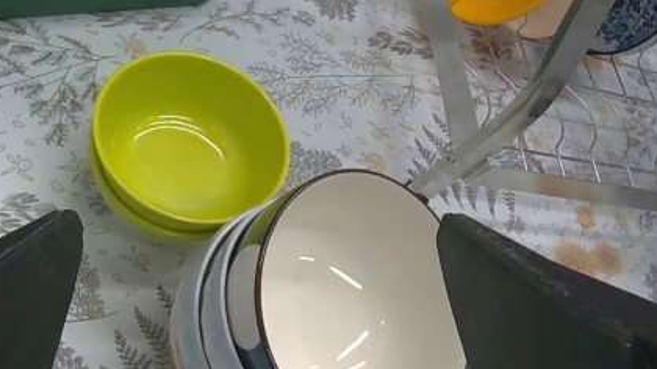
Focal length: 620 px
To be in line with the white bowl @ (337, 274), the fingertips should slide 3.7 cm right.
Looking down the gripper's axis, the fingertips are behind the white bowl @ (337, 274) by 7.0 cm.
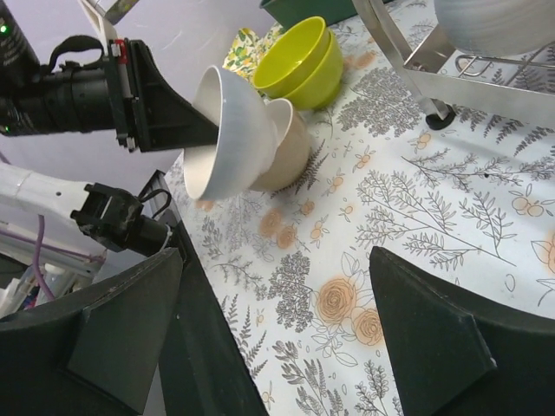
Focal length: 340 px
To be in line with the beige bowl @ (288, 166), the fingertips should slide 1.2 cm right.
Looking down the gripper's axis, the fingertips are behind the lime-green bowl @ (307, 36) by 37.2 cm.
